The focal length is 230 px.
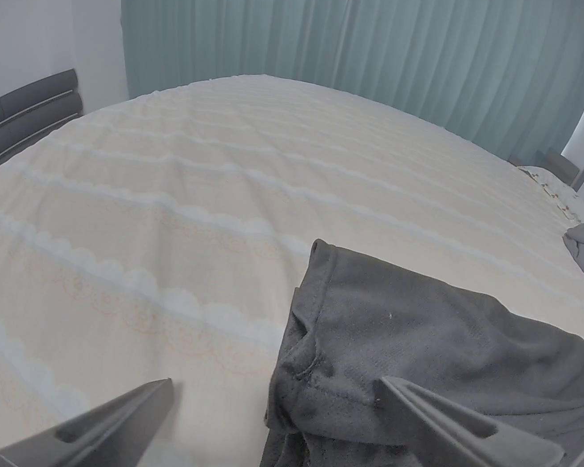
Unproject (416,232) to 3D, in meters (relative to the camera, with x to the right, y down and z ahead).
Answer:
(0.127, -0.004, 0.223)

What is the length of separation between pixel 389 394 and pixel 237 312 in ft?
0.289

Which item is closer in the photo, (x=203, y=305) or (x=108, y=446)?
(x=108, y=446)

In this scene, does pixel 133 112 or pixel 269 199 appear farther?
pixel 133 112

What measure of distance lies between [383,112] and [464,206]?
565 mm

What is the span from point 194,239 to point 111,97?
235.2 cm

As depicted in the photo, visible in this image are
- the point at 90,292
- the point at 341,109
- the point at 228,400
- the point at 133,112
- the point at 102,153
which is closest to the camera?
the point at 228,400

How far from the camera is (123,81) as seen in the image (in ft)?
5.128

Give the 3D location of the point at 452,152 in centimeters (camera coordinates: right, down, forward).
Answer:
(44.5, -23.6, 56.9)

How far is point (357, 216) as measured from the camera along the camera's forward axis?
0.722 ft

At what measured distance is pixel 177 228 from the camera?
16.3 cm

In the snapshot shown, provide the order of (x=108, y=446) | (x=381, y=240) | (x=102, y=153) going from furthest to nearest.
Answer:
(x=102, y=153), (x=381, y=240), (x=108, y=446)

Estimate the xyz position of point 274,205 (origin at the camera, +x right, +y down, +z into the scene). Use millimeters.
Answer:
(-15, -25, 206)

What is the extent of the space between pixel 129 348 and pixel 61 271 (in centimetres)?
8.5

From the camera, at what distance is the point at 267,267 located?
0.499ft

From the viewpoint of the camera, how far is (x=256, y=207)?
0.197 meters

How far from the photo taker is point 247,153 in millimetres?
281

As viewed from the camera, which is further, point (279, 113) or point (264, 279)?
point (279, 113)

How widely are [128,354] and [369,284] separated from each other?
144 millimetres

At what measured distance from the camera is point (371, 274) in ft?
0.477

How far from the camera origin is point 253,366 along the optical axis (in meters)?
0.102

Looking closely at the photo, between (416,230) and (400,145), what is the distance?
1.002ft

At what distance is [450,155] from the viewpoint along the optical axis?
53.4 centimetres
